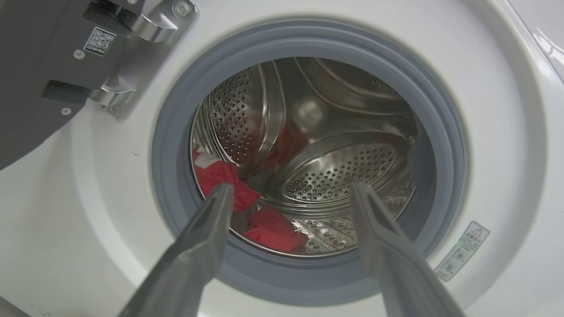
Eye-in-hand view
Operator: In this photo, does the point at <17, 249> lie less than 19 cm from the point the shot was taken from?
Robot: no
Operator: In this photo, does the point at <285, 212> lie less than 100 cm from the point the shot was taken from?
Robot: yes
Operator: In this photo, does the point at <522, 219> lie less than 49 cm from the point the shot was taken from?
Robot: yes
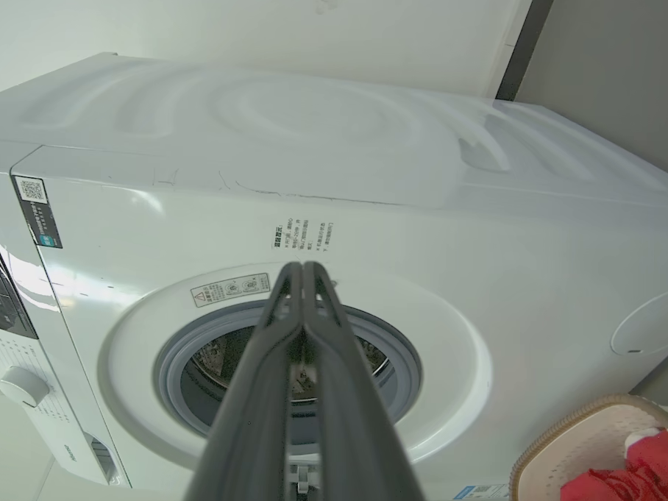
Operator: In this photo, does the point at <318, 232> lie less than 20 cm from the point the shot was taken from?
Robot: no
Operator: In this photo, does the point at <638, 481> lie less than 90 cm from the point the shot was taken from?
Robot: yes
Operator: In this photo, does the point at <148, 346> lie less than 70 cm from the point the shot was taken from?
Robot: yes
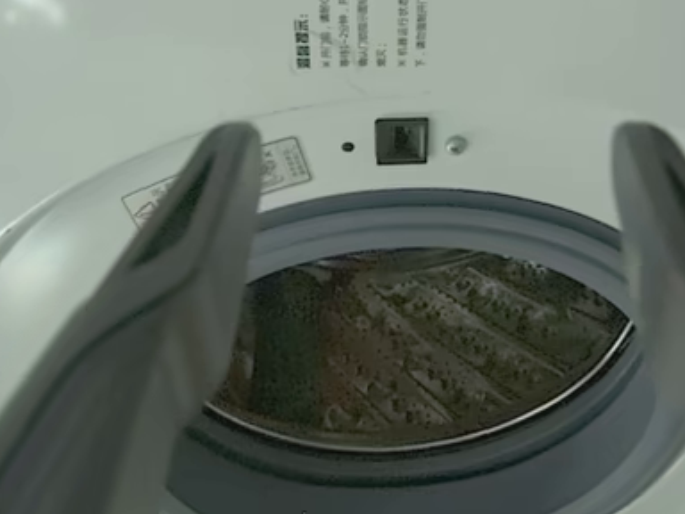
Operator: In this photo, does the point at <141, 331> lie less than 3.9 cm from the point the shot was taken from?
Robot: no
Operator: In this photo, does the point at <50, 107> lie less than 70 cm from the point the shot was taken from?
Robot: yes
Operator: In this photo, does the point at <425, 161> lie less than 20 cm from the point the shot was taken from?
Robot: no
